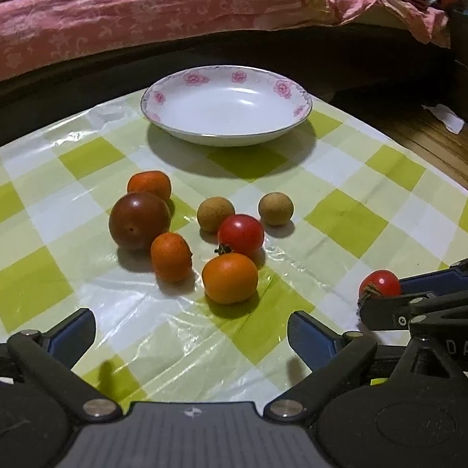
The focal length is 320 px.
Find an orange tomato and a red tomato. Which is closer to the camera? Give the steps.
Orange tomato: at (229, 278), depth ≈ 17.8 cm
Red tomato: at (241, 234), depth ≈ 20.0 cm
Compare the depths: 17.8 < 20.0
Closer to the camera: orange tomato
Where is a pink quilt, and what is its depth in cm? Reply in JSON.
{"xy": [104, 7], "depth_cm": 30.8}
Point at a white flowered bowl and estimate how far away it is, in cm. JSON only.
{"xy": [226, 80], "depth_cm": 36.9}
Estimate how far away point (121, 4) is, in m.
0.32
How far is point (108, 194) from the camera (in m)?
0.27
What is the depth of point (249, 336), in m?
0.17
